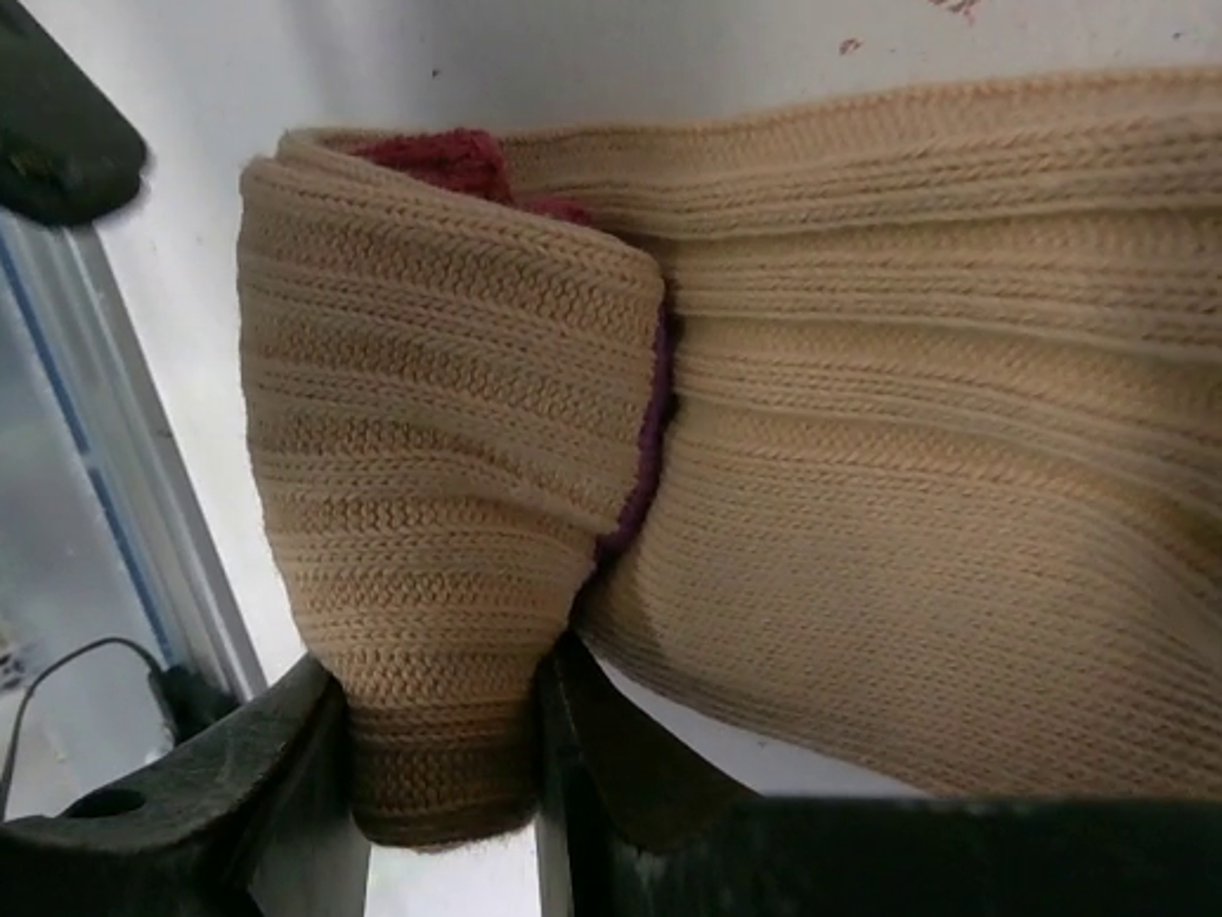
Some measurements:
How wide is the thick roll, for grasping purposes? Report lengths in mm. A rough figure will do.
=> 43 mm
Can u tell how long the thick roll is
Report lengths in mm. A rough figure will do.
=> 75 mm
